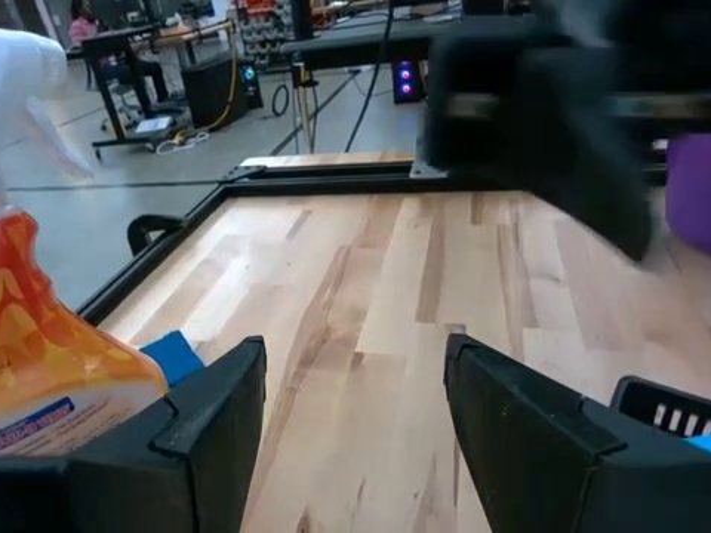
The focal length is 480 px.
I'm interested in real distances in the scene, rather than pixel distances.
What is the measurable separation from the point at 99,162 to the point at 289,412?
4529mm

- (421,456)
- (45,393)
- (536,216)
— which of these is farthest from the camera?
(536,216)

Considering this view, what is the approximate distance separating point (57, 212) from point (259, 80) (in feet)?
9.79

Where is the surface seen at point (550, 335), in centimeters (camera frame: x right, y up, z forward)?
(15.3, -5.5, 39.3)

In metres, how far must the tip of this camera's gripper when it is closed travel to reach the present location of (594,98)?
0.13

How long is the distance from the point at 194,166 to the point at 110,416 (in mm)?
3769

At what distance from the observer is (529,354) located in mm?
377

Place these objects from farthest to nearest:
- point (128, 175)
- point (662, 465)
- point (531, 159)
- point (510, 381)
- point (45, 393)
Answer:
point (128, 175) → point (531, 159) → point (45, 393) → point (510, 381) → point (662, 465)

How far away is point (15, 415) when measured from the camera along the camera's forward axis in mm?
157

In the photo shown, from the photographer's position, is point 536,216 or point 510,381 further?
point 536,216

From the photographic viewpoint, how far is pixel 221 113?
4682 mm

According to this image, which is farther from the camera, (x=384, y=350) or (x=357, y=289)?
(x=357, y=289)

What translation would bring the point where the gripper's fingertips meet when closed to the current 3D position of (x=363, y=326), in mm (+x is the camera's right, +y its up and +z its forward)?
(6, -33, 316)

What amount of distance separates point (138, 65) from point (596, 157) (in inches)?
196.22

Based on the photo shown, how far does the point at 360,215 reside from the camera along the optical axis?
2.033 ft

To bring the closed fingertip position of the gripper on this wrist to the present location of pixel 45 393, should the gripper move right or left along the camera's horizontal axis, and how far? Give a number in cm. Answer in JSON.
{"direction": "left", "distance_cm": 11.5}

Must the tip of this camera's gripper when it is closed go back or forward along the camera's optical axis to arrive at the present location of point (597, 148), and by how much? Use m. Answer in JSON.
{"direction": "forward", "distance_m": 0.052}

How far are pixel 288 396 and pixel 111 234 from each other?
284.5 centimetres

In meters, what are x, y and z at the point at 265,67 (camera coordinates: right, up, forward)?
(-1.044, 2.303, 5.481)

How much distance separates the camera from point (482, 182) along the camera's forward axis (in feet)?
2.09

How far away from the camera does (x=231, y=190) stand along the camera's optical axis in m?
0.72

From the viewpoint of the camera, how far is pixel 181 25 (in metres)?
4.81

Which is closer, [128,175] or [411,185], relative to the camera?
[411,185]

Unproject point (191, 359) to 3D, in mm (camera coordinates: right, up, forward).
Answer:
(-135, -76, 384)

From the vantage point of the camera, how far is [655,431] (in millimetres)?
67

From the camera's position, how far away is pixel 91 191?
3524 millimetres
